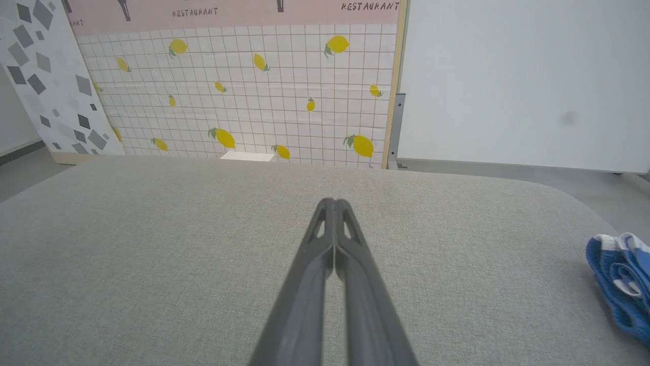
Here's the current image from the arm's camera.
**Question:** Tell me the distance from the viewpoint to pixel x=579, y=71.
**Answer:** 88.6 cm

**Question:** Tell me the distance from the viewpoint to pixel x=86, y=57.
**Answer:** 98.7 cm

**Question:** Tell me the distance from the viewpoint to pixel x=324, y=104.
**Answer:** 93.2 cm

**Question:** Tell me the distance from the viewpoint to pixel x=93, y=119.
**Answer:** 114.3 cm

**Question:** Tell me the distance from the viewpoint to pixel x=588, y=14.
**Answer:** 79.6 cm

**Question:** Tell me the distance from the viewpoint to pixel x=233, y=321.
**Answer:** 23.3 cm

